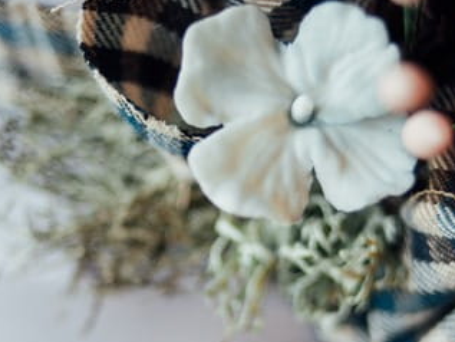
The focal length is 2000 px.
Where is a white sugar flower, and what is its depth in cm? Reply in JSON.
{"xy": [290, 112], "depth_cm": 31.4}
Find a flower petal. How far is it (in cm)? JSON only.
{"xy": [230, 69], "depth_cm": 31.1}
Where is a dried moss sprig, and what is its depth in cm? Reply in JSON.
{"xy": [177, 222], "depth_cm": 35.8}
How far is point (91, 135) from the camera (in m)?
0.360
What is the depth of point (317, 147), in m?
0.313
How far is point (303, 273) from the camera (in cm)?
35.2
